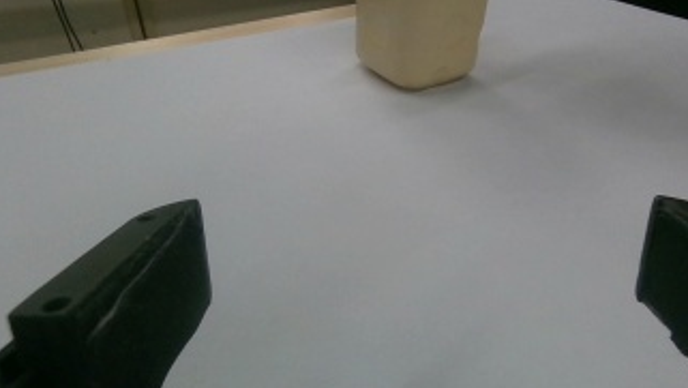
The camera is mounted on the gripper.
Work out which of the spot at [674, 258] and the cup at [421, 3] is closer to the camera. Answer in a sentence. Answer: Of the spot at [674, 258] and the cup at [421, 3], nearest the camera position is the spot at [674, 258].
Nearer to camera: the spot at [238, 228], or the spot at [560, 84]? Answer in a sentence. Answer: Of the spot at [238, 228] and the spot at [560, 84], nearest the camera position is the spot at [238, 228].
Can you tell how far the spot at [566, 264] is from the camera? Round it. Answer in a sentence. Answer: The distance from the camera to the spot at [566, 264] is 9 inches.
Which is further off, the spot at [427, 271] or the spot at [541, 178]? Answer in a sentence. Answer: Comparing how far the spot at [427, 271] and the spot at [541, 178] are from the camera, the farther is the spot at [541, 178].
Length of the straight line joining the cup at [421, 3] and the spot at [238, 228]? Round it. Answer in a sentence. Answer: The cup at [421, 3] and the spot at [238, 228] are 8 inches apart.
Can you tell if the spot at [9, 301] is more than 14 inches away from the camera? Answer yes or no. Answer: no
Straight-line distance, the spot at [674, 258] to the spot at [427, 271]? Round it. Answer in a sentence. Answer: In the real scene, the spot at [674, 258] and the spot at [427, 271] are separated by 6 inches, point to point.
